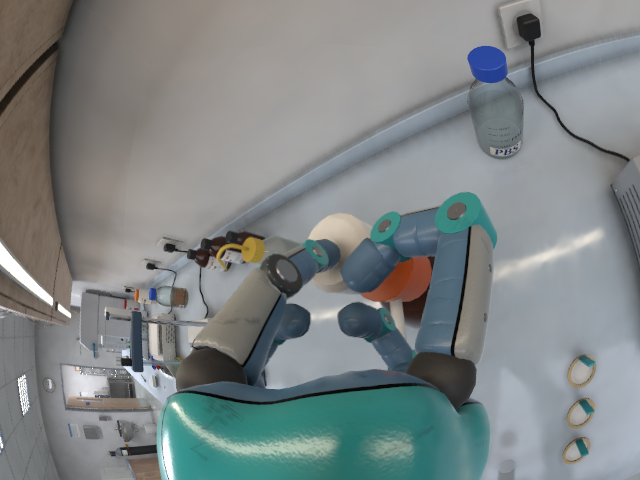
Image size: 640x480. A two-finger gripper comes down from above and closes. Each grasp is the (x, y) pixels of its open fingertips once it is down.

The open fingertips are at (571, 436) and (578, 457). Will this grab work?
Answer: Yes

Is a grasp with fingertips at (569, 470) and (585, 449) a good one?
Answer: No

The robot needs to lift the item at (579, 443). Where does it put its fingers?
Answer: [[562, 479], [588, 430]]

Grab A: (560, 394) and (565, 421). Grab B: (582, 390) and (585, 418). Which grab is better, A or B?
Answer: B

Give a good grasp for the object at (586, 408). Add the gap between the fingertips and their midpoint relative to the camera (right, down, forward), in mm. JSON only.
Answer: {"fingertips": [[583, 414], [588, 394]], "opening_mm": 31, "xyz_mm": [359, 223, 138]}

